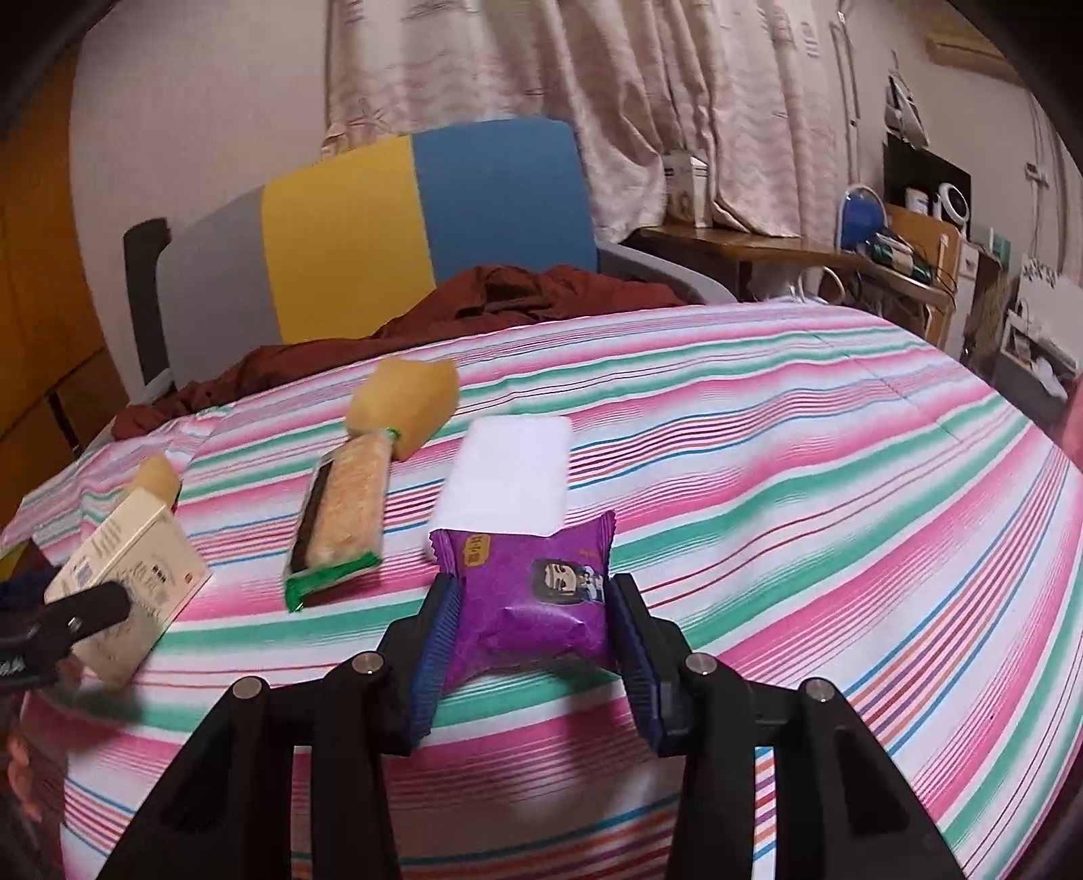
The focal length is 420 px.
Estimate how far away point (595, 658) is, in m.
0.104
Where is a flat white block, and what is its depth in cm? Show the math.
Pixel: (512, 471)
Edges: (449, 471), (568, 476)
Size in the image = √((568 − 449)² + (476 − 471)²) = 119 px
True size ≈ 5.8 cm
Distance = focal length × true size ÷ size in the image = 420 × 5.8 ÷ 119 = 20.5 cm
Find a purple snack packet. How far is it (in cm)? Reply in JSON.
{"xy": [532, 606], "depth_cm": 10.5}
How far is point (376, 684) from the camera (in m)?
0.065
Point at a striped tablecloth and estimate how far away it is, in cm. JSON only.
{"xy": [813, 515], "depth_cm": 17.1}
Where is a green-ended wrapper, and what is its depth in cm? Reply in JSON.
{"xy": [342, 515], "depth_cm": 17.4}
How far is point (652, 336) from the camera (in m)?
0.358
